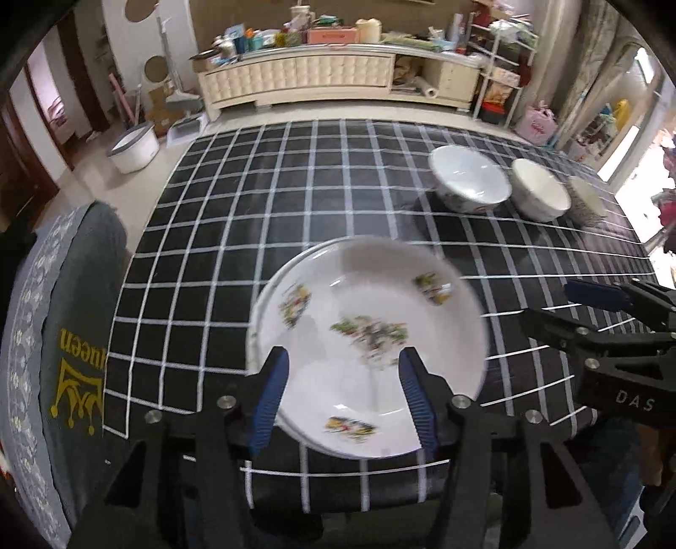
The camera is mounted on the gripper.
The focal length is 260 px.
long cream cabinet pixel: x=321, y=76
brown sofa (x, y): Not in this picture.
black checked tablecloth (x, y): x=254, y=203
